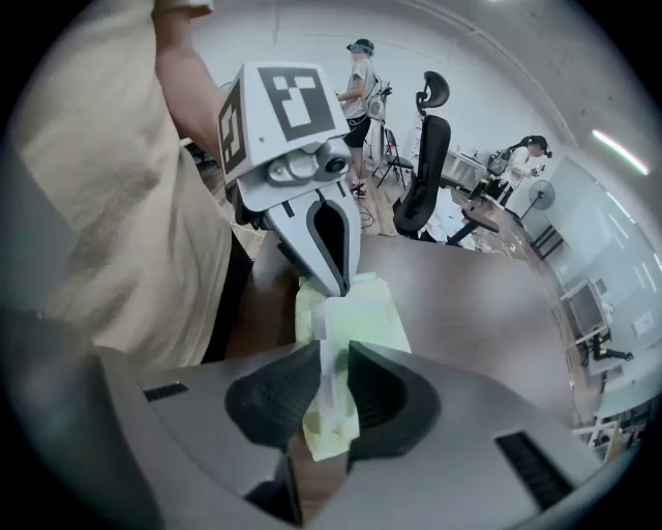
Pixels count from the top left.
<question>Check if the spot at pixel (438,261) is closer to camera than the spot at pixel (398,194). Write 1 for yes and 0 for no.</question>
<answer>1</answer>
<question>Need to know the nearer one: the spot at pixel (366,280) or the spot at pixel (366,213).</question>
<answer>spot at pixel (366,280)</answer>
<question>What is the depth value of the spot at pixel (470,296)? Answer in inches.</question>
<answer>9.4</answer>
<question>Check the photo: how much farther is the spot at pixel (261,344) than the spot at pixel (283,137)? Answer in inches.</question>
<answer>3.7</answer>
<question>How far is it from the spot at pixel (366,280) over to the spot at pixel (398,194)? Answer in inches.</question>
<answer>92.9</answer>
